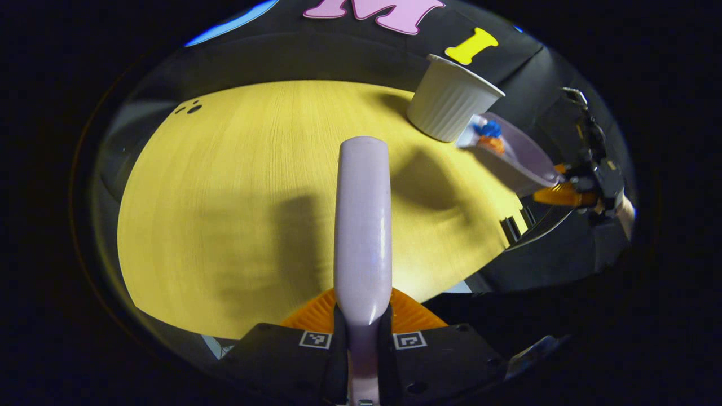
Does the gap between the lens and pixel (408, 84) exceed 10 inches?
yes
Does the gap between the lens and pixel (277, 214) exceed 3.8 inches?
yes
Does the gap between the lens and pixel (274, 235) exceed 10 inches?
no
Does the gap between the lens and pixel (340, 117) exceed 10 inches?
yes
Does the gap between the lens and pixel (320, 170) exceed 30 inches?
no
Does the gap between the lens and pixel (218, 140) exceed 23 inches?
no
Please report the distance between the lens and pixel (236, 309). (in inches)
roughly 6.0 inches
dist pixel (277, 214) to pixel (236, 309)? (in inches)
roughly 6.5 inches
